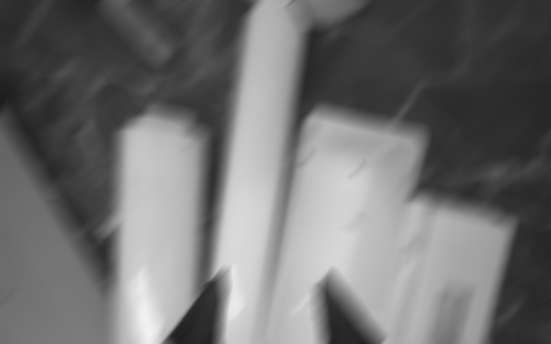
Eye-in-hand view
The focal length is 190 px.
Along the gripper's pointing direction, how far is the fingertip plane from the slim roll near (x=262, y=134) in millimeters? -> 97 mm.
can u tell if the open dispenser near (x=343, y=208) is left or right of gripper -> Right.
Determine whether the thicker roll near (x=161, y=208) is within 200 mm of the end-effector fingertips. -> Yes.
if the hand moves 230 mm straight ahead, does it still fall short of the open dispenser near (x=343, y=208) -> No.
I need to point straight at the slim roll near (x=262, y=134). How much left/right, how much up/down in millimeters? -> 8 mm to the left, then 43 mm up.
